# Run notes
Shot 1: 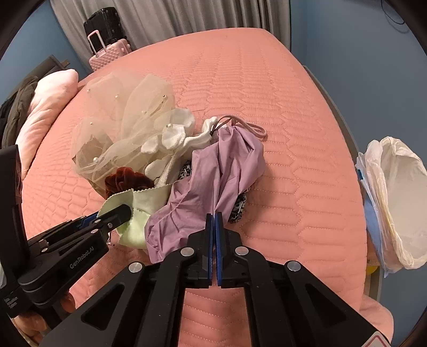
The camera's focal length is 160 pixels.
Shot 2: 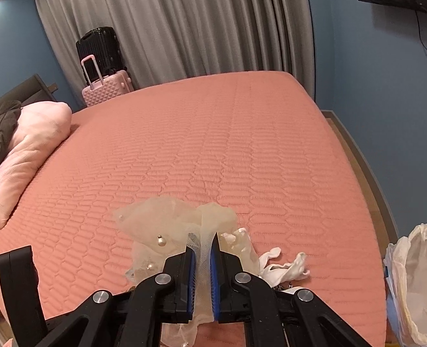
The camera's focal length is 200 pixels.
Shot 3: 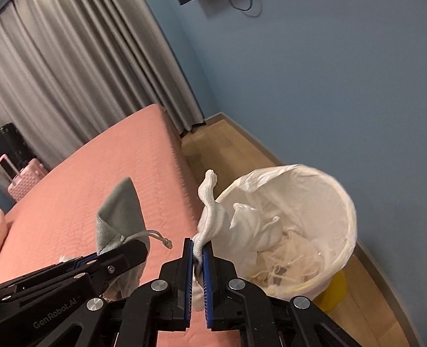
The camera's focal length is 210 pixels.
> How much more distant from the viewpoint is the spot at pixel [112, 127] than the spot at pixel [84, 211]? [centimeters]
about 65.6 centimetres
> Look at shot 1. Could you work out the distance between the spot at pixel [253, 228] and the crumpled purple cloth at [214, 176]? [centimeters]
about 7.5 centimetres
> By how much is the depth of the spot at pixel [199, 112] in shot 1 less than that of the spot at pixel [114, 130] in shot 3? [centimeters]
85.8 centimetres
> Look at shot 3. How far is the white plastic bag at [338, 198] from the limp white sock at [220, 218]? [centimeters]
about 26.2 centimetres
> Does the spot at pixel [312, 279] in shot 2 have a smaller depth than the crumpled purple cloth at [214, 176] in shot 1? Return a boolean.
false
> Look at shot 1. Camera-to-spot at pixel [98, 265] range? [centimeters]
about 16.4 centimetres
